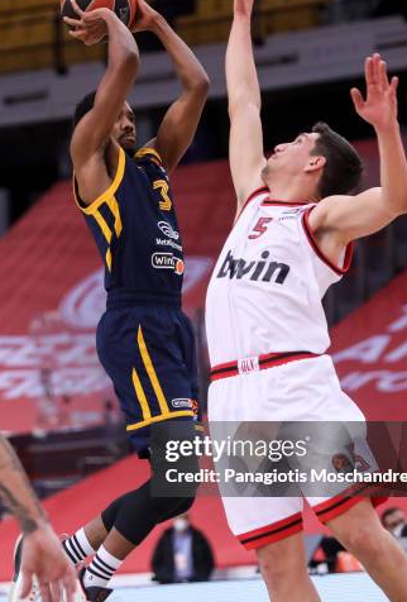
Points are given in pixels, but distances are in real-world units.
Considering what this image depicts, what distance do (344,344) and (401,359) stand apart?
1217mm

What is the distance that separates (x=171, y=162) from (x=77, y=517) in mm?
14106

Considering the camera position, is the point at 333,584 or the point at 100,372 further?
the point at 100,372

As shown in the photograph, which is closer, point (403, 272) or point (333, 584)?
point (333, 584)

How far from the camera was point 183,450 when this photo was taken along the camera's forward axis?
10.7 metres

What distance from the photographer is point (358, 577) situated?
45.6 ft

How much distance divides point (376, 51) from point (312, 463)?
23.6m

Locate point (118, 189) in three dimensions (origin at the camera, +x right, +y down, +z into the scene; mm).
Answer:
(-363, -476, 11114)

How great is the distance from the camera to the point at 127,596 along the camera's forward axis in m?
14.8

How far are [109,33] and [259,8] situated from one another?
24.4 m

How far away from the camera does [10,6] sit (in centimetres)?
3893

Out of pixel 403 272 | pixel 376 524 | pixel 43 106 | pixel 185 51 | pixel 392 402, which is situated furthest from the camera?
pixel 43 106

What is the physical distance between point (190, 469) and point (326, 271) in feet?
3.40

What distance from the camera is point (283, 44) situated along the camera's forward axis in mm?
34147

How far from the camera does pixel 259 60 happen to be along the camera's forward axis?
34.3 metres

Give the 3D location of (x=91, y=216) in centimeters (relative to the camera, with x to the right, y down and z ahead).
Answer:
(-48, -36, 1122)

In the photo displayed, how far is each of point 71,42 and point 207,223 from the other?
16.5ft

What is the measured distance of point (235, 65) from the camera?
450 inches

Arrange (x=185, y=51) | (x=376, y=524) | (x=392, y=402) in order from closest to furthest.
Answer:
(x=376, y=524), (x=185, y=51), (x=392, y=402)

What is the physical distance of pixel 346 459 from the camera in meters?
9.71

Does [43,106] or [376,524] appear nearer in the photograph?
[376,524]

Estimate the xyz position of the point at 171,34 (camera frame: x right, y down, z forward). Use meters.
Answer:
(-0.15, -1.22, 11.95)

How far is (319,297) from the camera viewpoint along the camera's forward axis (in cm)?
1025
